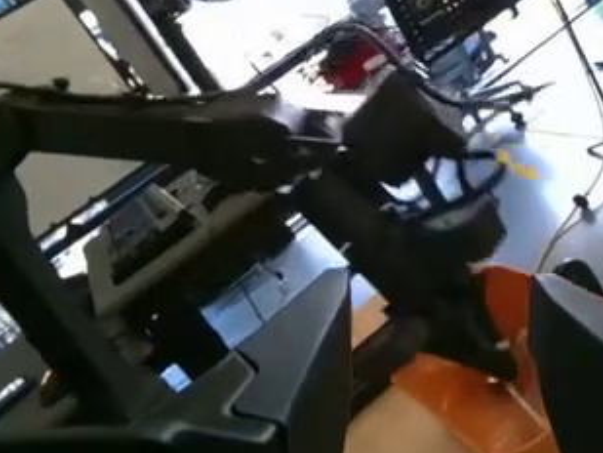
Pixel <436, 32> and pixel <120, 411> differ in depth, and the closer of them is pixel <120, 411>.
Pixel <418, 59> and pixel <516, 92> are 4.7 ft apart.
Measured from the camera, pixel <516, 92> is 11.2 ft away.
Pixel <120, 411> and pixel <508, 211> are 7.5 ft apart.
